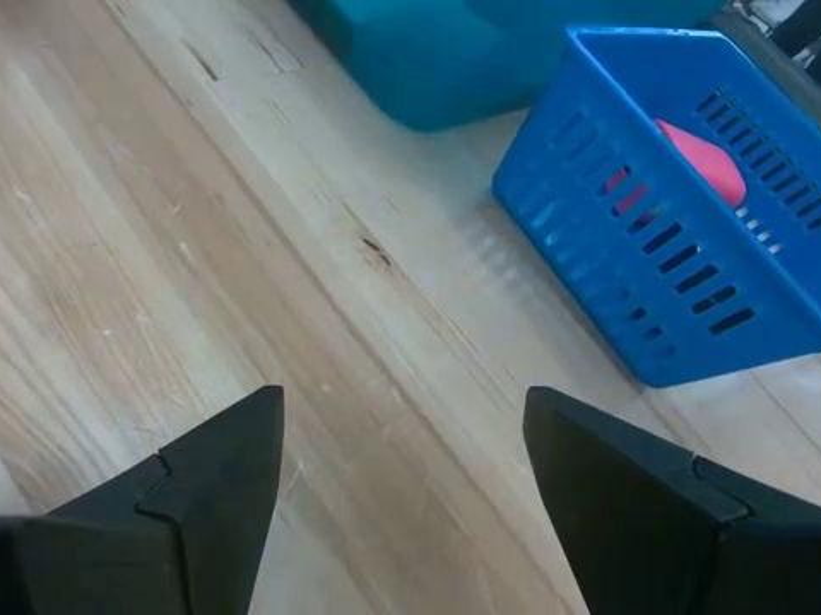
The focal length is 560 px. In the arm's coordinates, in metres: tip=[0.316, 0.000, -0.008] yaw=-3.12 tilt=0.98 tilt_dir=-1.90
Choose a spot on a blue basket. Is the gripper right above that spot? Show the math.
Blue basket: pixel (763, 291)
Where the gripper would land: (357, 438)
Gap right in the image ~ 0.089 m
Gap up in the image ~ 0.036 m
Image right, in the arm's axes = (cos(yaw), sin(yaw)) = (cos(-3.12), sin(-3.12)) = (-1.000, -0.022)
Image up, in the arm's axes = (-sin(yaw), cos(yaw)) = (0.022, -1.000)
Move = gap right * image right + gap up * image up = 0.089 * (-1.000, -0.022) + 0.036 * (0.022, -1.000) = (-0.088, -0.038) m
New position = tip + move = (0.316, 0.000) + (-0.088, -0.038) = (0.228, -0.038) m
Length of the move = sqrt((-0.088)**2 + (-0.038)**2) = 0.096 m
Lined up (within 0.02 m)? 0.096 >= 0.02, so no
